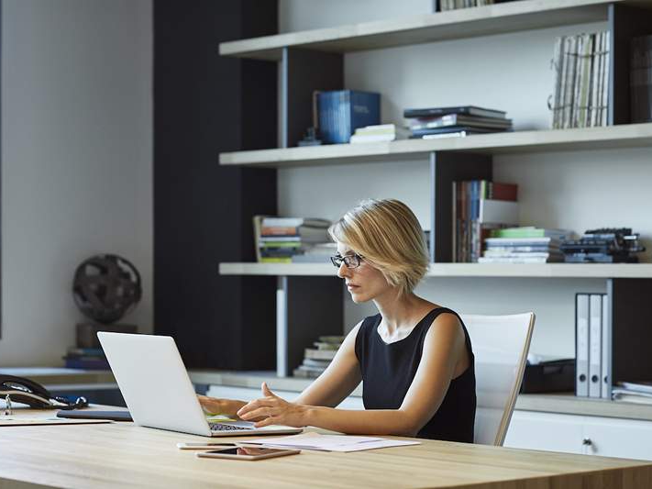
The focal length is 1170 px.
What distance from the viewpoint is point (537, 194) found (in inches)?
164

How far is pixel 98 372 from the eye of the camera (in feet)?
15.1

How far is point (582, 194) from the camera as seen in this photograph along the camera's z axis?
404cm

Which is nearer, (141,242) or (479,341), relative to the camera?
(479,341)

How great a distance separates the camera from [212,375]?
4.63 meters

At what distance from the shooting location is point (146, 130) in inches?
204

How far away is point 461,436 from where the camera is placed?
110 inches

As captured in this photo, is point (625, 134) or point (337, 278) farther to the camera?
point (337, 278)

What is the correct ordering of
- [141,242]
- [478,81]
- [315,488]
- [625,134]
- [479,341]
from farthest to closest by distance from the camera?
[141,242], [478,81], [625,134], [479,341], [315,488]

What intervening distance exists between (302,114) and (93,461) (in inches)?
103

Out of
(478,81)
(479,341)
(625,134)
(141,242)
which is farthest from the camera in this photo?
(141,242)

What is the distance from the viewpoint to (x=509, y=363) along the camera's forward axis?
2.85 meters

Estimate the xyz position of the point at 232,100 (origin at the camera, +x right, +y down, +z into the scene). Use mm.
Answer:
(-384, -591, 4812)

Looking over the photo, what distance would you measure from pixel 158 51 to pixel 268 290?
3.91 feet

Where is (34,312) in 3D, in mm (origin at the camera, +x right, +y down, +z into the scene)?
(-1203, 280, 4828)

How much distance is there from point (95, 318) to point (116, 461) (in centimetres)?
276

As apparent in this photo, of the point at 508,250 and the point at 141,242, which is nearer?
the point at 508,250

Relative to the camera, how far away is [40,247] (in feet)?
15.9

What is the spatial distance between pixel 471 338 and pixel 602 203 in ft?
4.06

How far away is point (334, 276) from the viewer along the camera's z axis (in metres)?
4.63

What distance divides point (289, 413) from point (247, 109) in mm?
2494

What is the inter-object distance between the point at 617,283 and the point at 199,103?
2.04 metres

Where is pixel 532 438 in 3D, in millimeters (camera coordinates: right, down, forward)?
(650, 610, 3708)
